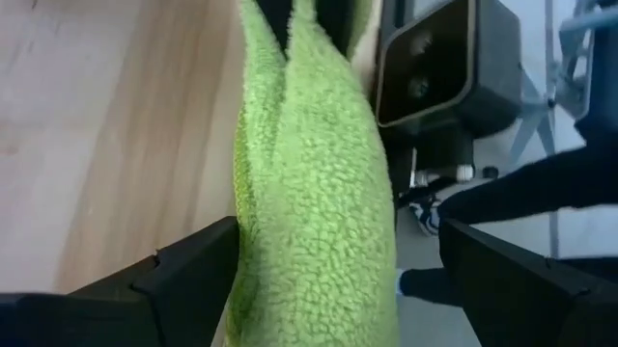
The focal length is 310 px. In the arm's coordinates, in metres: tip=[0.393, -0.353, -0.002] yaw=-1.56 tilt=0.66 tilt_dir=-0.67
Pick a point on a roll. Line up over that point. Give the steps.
Roll: at (319, 194)
Going straight down, the gripper lands at: (340, 231)
Gap right in the image ≈ -0.018 m
Gap up in the image ≈ 0.010 m
Image right, in the arm's axes = (cos(yaw), sin(yaw)) = (cos(-1.56), sin(-1.56)) = (0.011, -1.000)
Image up, in the arm's axes = (-sin(yaw), cos(yaw)) = (1.000, 0.011)
Move = gap right · image right + gap up · image up = -0.018 · (0.011, -1.000) + 0.010 · (1.000, 0.011) = (0.010, 0.018) m
Goal = tip + move = (0.393, -0.353) + (0.010, 0.018) = (0.403, -0.335) m
Length of the move = √(0.010² + 0.018²) = 0.021 m
Lined up before moving (within 0.02 m)? 0.021 ≥ 0.02, so no
